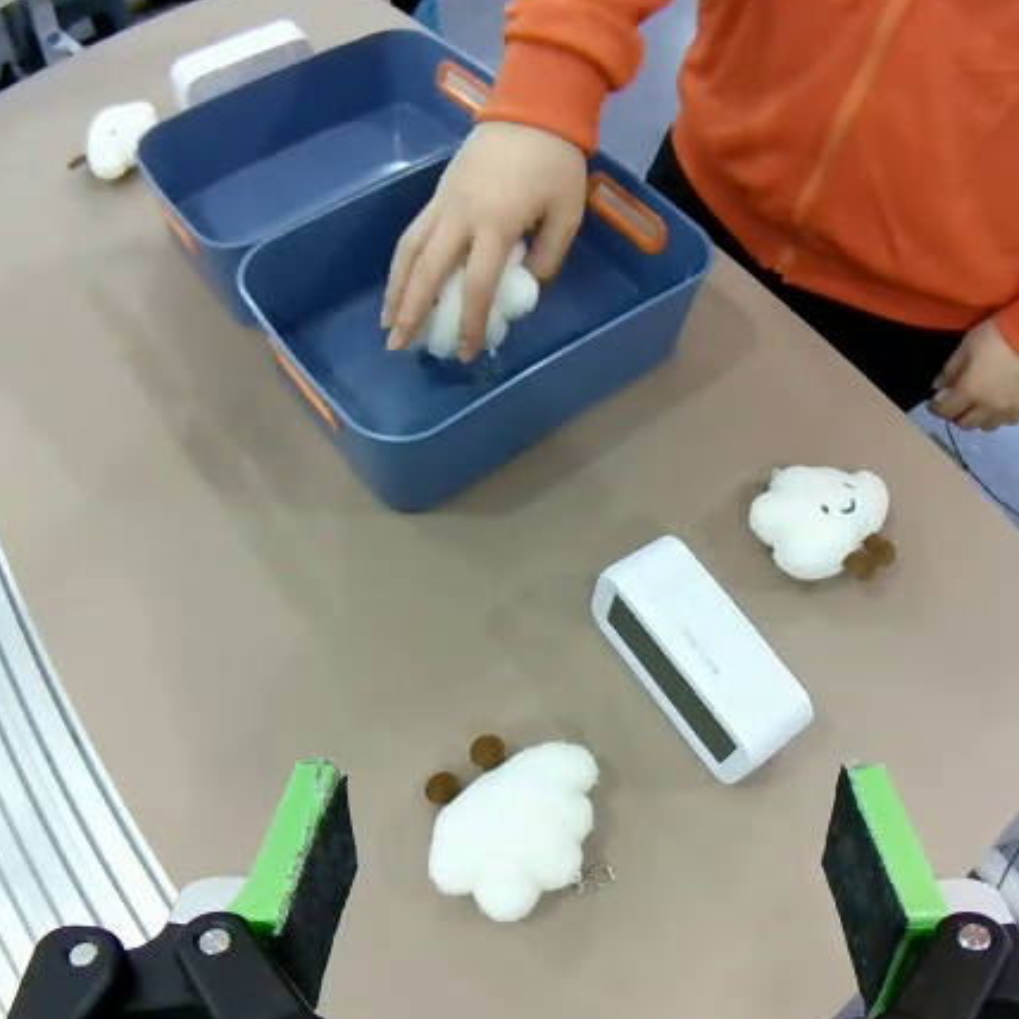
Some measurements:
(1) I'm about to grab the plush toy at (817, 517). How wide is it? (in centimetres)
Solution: 8.8
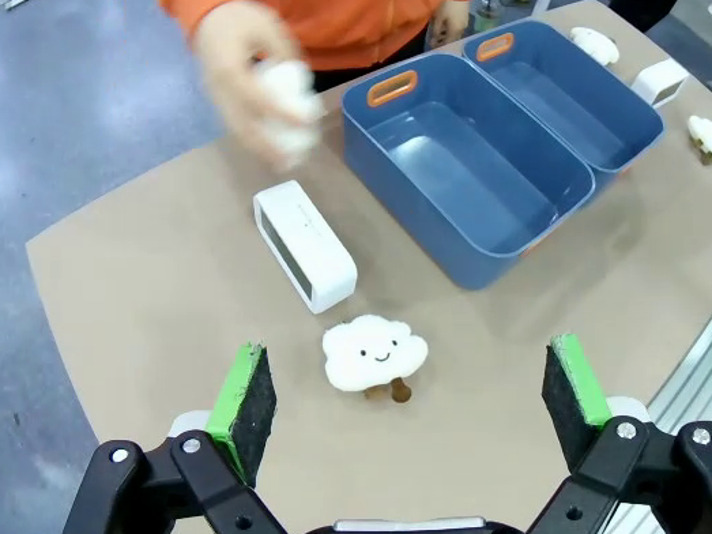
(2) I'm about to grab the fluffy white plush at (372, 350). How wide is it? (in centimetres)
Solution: 9.5
